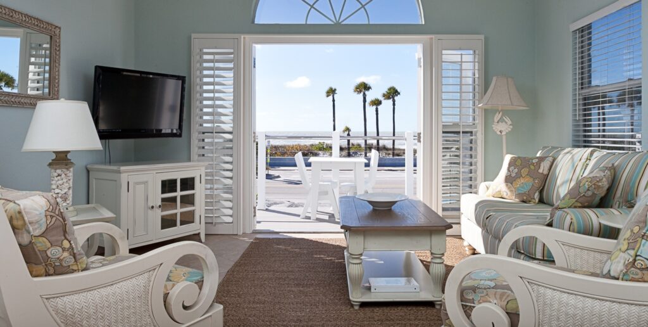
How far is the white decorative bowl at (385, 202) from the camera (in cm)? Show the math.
Edges: (356, 197), (407, 197)
True size ≈ 33.9 cm
Size in pixels = 407 - 356 = 51 px
Focal length ≈ 450 px
Depth = focal length · true size / size in pixels = 450 · 33.9 / 51 = 299.1 cm
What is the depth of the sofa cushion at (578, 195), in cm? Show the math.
Edges: (550, 220), (604, 165)
True size ≈ 41.8 cm
Size in pixels = √((604 - 550)² + (220 - 165)²) = 77 px
Depth = focal length · true size / size in pixels = 450 · 41.8 / 77 = 244.3 cm
